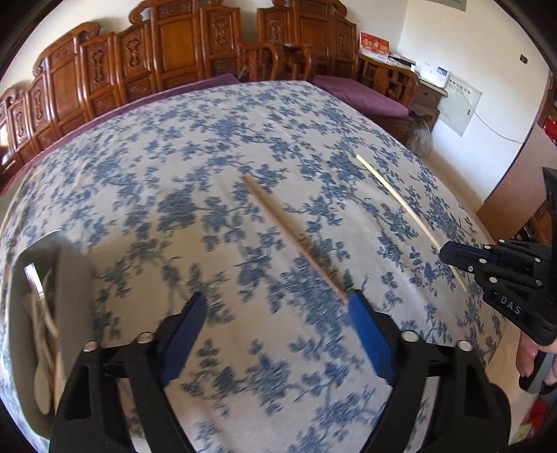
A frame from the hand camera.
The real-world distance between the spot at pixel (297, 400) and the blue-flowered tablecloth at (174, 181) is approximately 27cm.
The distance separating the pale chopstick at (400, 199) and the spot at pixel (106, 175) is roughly 45cm.
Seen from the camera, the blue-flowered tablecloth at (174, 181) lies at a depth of 25cm.
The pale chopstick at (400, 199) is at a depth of 26cm.
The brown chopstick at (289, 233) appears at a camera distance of 21cm.
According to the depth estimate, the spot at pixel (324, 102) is 45cm from the camera.
